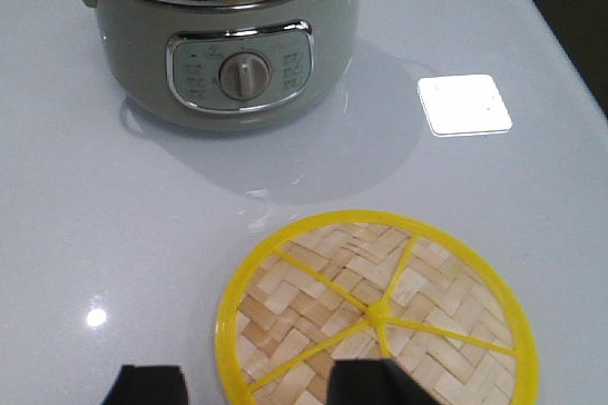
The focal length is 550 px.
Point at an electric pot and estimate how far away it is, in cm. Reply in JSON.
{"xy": [205, 63], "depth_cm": 43.7}
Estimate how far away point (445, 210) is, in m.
0.476
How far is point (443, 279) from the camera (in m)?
0.402
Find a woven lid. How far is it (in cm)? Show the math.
Position in the image: (344, 284)
Endpoints: (221, 381), (518, 305)
Size in pixels = √((518 − 221)² + (381 − 305)²) = 307 px
True size ≈ 22.1 cm
Depth = focal length × true size ÷ size in pixels = 550 × 22.1 ÷ 307 = 39.6 cm
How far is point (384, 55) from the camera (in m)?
0.595
